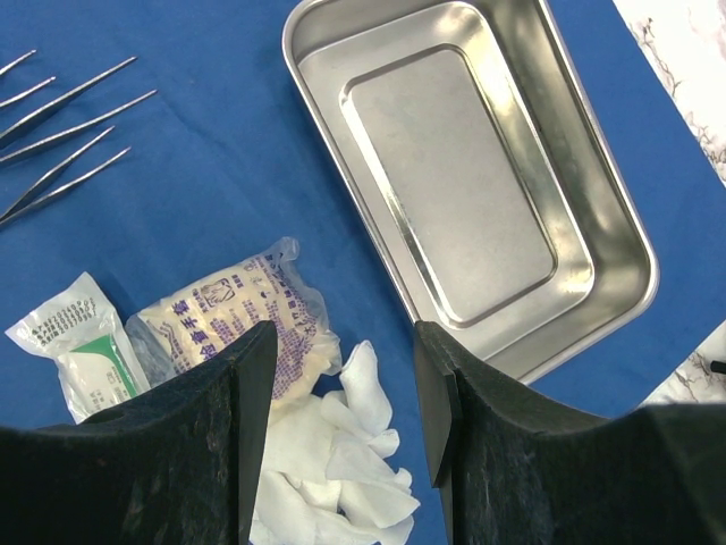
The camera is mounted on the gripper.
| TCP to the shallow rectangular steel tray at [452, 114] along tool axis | 7.3 in |
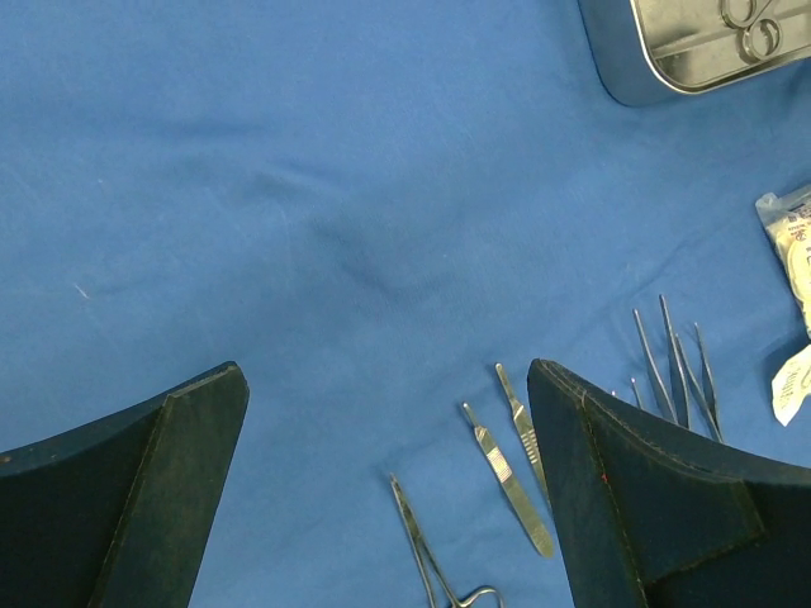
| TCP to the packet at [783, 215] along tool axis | 6.5 in |
